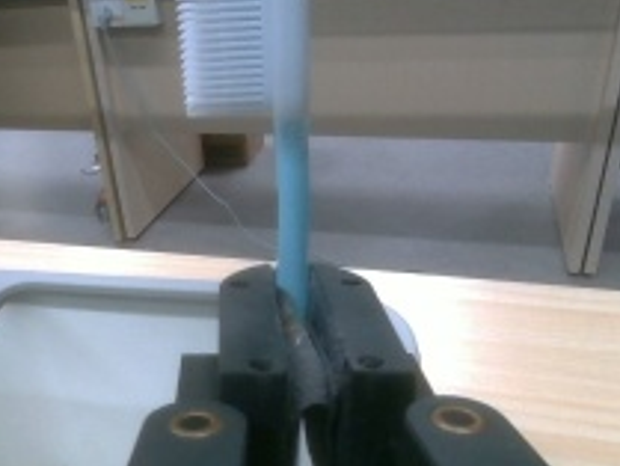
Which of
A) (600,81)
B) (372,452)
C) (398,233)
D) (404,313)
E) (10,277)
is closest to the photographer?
(372,452)

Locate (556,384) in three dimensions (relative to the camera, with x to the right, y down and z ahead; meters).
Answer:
(0.109, 0.069, 0.301)

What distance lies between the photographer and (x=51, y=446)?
0.639 feet

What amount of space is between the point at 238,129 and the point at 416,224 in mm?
591

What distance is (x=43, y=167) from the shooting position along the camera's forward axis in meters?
2.385

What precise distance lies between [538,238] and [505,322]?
5.027 ft

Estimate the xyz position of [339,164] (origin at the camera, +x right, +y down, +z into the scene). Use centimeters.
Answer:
(9.4, -23.1, 227.3)

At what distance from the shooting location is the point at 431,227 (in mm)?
1867

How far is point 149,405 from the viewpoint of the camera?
19.1cm

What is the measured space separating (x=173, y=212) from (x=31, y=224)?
0.464 meters

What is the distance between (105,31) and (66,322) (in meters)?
1.506

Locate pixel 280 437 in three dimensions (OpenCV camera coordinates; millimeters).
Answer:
(-4, 25, 77)

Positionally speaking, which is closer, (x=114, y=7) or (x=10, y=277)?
(x=10, y=277)

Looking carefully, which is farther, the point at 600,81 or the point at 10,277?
the point at 600,81

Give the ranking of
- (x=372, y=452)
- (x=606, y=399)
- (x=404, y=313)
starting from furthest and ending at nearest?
(x=404, y=313)
(x=606, y=399)
(x=372, y=452)

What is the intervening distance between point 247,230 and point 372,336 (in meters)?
1.794

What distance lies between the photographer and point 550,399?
0.291 meters

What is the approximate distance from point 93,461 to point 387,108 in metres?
1.367

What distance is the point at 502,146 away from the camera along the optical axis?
7.801 ft

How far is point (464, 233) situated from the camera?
1828mm

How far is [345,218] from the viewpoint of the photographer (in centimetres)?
193.2

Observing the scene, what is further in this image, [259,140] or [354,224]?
[259,140]

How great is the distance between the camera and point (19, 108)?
166.2 cm
